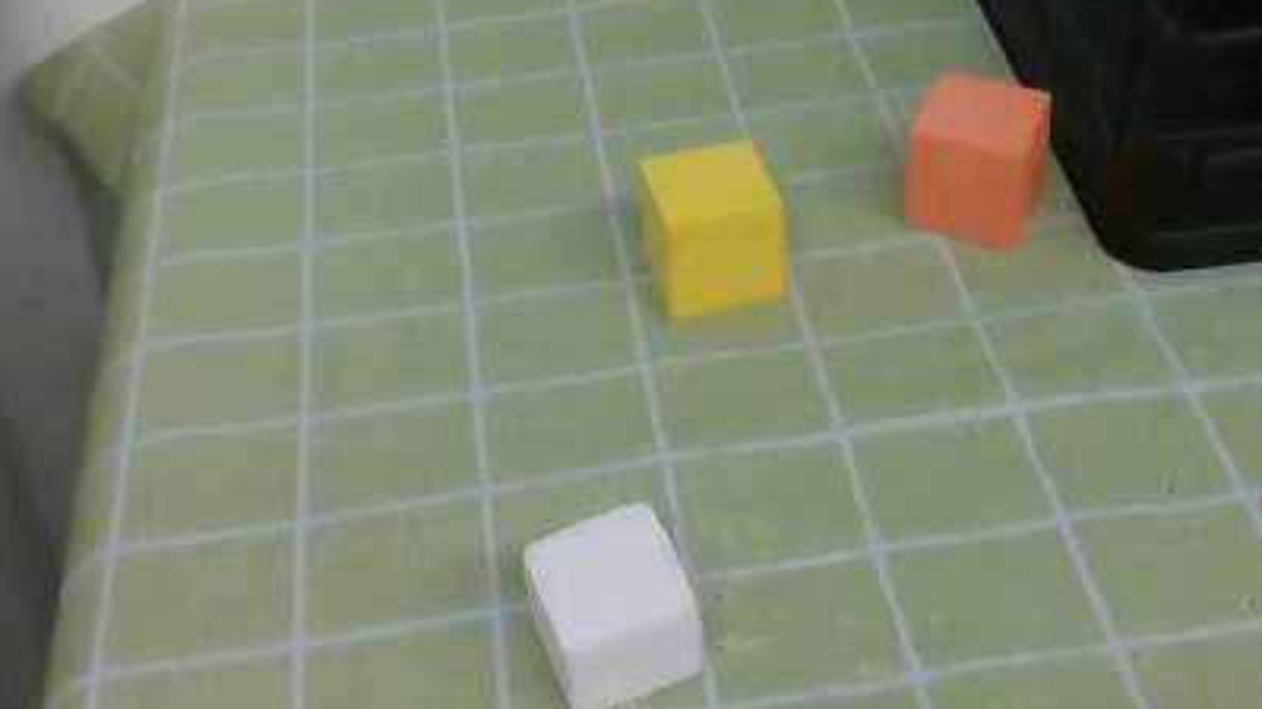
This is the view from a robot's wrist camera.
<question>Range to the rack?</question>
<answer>About 58.7 centimetres.</answer>
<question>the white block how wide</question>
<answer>About 3.7 centimetres.</answer>
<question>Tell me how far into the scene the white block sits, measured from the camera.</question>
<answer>About 46.2 centimetres.</answer>
